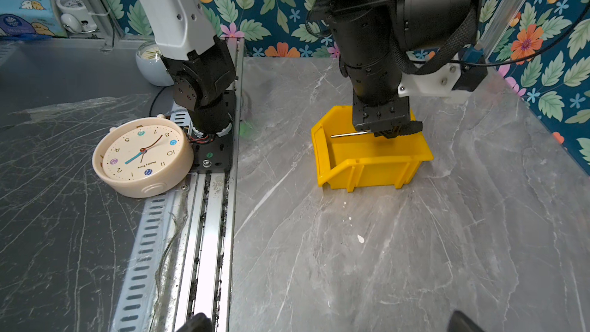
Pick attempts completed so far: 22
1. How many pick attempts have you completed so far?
I have completed 22 pick attempts so far.
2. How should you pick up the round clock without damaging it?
Grip its outer rim gently, avoiding the face.
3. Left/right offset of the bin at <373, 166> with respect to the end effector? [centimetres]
With respect to the gripper tips, the lateral displacement of the bin at <373, 166> is 7.7 cm to the right.
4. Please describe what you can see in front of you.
Two robot arms with black and white parts reach over a grey marble-patterned surface, one of them at a yellow plastic bin. A round, pale clock sits on the left near a metal rail. Colourful floral wallpaper covers the background.
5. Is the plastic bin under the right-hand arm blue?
No, it's yellow.
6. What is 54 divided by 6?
It's 9.
